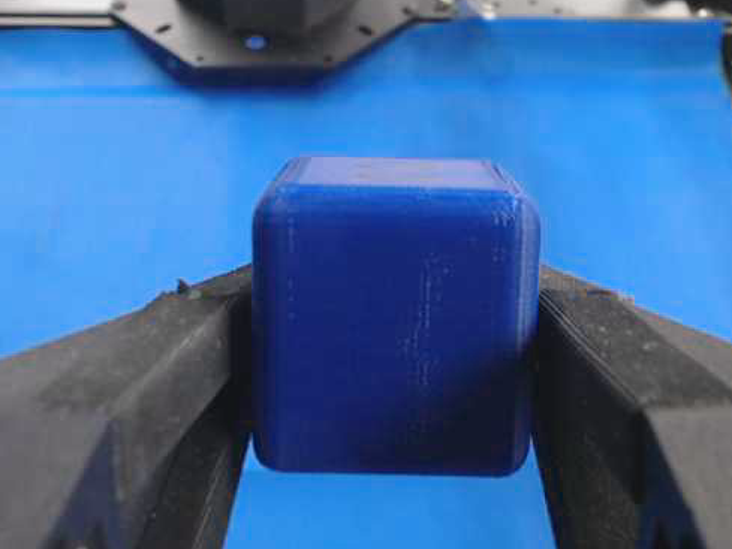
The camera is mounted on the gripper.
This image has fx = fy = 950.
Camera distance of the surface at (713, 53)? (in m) ~0.625 metres
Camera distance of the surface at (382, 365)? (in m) ~0.130 metres
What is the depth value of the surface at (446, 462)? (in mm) ~133 millimetres
